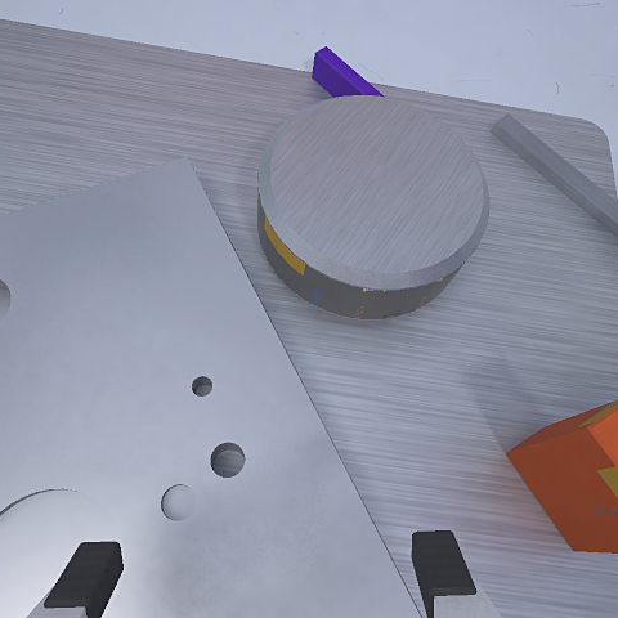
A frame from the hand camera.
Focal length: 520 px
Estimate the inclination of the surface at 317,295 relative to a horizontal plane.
90 degrees
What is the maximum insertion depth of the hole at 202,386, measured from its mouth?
0.011 metres
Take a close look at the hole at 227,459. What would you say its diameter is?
0.011 metres
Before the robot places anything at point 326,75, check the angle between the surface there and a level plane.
90 degrees
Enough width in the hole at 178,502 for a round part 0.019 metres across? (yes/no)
no
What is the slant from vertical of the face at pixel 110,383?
90 degrees
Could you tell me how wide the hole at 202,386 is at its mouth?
0.007 metres
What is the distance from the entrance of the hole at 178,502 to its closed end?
0.003 metres
